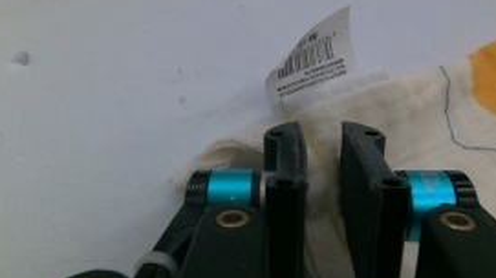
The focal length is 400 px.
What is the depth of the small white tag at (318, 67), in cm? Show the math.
Physical size ≈ 2.8 cm
Edges: (267, 96), (352, 49)
Apparent size = sqrt((352 - 267)^2 + (96 - 49)^2) = 97 px
Distance = focal length * physical size / apparent size = 400 * 2.8 / 97 = 11.5 cm
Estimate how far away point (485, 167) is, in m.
0.120
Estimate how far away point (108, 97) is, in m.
0.129
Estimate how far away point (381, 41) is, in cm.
14.5
